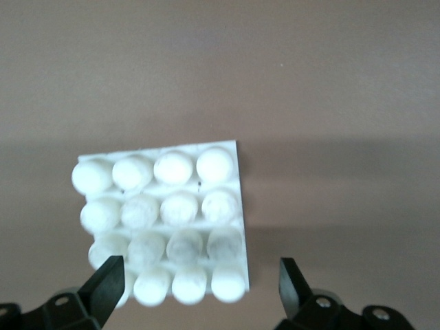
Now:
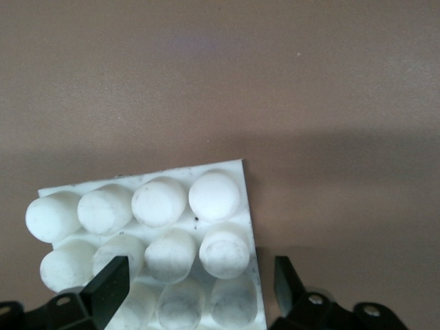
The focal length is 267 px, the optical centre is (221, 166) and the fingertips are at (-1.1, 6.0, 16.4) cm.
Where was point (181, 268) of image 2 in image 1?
[188, 217]
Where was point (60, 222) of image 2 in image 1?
[99, 180]
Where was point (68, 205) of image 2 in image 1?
[104, 167]
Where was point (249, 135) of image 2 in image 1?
[242, 123]
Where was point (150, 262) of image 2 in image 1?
[165, 212]
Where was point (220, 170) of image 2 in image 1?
[219, 147]
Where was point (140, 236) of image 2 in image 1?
[156, 195]
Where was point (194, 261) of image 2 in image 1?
[197, 214]
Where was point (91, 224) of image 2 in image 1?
[122, 182]
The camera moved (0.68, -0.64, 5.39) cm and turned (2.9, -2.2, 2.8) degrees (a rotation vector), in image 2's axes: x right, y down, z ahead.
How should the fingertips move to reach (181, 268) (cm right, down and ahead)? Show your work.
In image 1: (188, 217)
Lens distortion: small
Corrected for the turn = (188, 217) rotated by (-2.9, 2.2, -2.8) degrees = (201, 232)
Parallax in y = 232 - 268 = -36 px
Pixels from centre = 232 - 166 = 66 px
Depth = (focal length * move down - pixels from centre * move ahead) / parallax = (267 * (-0.64) - 66 * 5.39) / (-36) = (-170.88 - 355.74) / (-36) = -526.62 / (-36) = 14.6 cm
Right of the camera = (x - centre x) * depth / focal length = (181 - 221) * 14.6 / 267 = -2.2 cm
Down from the camera = (y - centre y) * depth / focal length = (268 - 166) * 14.6 / 267 = 5.6 cm
Offset = (right, down, depth) - fingertips = (-2.2, 5.6, 14.6) - (-1.1, 6.0, 16.4) = (-1.1, -0.4, -1.8) cm
Would closing now pinch that exact spot? yes
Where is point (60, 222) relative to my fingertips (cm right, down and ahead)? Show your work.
In image 1: (99, 180)
Lens distortion: small
Corrected for the turn = (99, 180) rotated by (-2.9, 2.2, -2.8) degrees = (112, 199)
Parallax in x = 112 - 60 = 52 px
Pixels from centre = 112 - 221 = -109 px
Depth = (focal length * move right - pixels from centre * move ahead) / parallax = (267 * 0.68 - (-109) * 5.39) / 52 = (181.56 - (-587.51)) / 52 = 769.07 / 52 = 14.8 cm
Right of the camera = (x - centre x) * depth / focal length = (60 - 221) * 14.8 / 267 = -8.9 cm
Down from the camera = (y - centre y) * depth / focal length = (222 - 166) * 14.8 / 267 = 3.1 cm
Offset = (right, down, depth) - fingertips = (-8.9, 3.1, 14.8) - (-1.1, 6.0, 16.4) = (-7.8, -2.9, -1.6) cm
Would closing now pinch that exact spot? no
